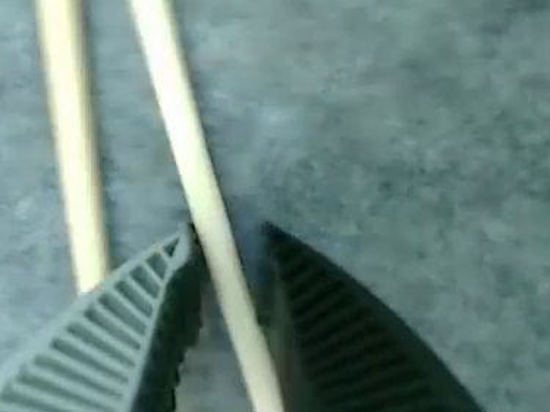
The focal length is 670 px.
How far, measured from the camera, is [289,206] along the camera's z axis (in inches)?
5.54

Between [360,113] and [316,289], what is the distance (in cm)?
4.1

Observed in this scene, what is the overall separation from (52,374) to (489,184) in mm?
92

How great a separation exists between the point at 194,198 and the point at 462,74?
0.059m

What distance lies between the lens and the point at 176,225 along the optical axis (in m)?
0.141

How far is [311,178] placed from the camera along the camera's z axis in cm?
13.9

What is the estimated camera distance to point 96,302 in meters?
0.105

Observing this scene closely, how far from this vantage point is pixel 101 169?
0.446 feet

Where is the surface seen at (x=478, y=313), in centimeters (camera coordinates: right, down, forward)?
(4.4, 2.3, 14.9)

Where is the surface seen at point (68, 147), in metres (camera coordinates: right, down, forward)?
(-0.040, -0.011, 0.129)

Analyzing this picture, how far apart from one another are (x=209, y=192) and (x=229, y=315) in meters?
0.025

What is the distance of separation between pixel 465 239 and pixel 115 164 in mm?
75

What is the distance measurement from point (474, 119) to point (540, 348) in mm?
55

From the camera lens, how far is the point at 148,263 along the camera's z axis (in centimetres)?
11.5

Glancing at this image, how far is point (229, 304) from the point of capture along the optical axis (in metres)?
0.136

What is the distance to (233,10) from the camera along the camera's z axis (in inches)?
5.00

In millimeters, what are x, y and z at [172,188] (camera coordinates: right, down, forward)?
(-21, -4, 139)

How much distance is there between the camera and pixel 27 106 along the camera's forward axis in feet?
0.419
